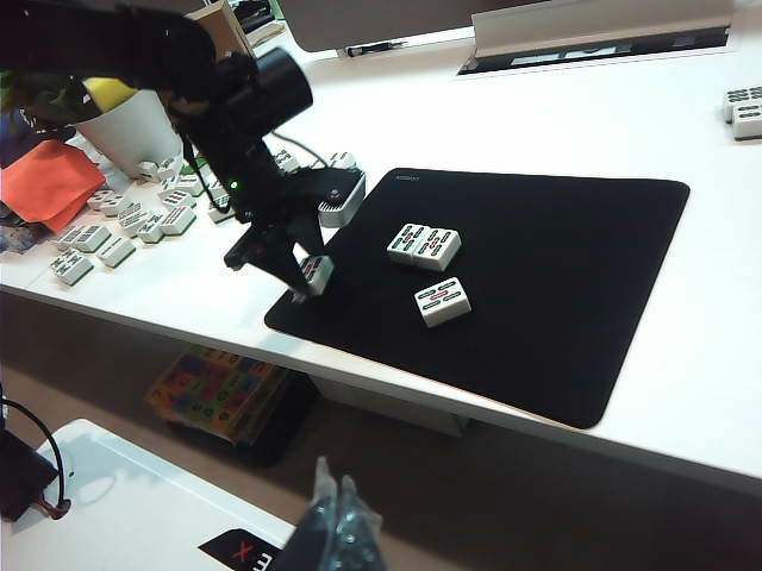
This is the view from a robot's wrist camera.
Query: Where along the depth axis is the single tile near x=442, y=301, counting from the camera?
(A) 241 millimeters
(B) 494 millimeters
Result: B
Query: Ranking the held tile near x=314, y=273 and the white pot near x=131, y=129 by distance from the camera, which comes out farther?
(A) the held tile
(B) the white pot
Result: B
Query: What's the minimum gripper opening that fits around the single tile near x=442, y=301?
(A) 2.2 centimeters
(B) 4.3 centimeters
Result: B
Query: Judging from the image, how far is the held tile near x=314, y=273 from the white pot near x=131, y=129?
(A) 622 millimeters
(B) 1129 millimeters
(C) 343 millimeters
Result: A
